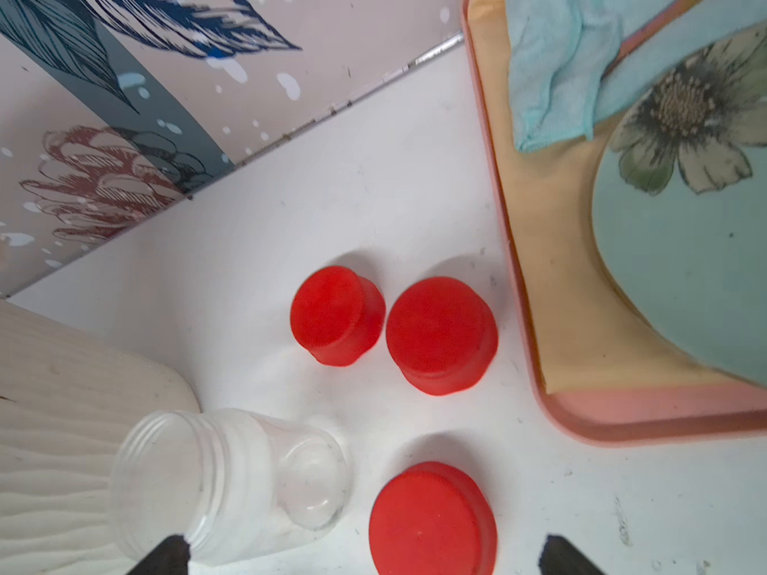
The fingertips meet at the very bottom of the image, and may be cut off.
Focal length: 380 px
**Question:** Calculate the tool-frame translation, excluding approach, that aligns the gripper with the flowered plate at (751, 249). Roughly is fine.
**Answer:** Right: 20 cm and up: 4 cm.

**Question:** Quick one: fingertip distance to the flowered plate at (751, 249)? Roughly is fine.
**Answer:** 24 cm.

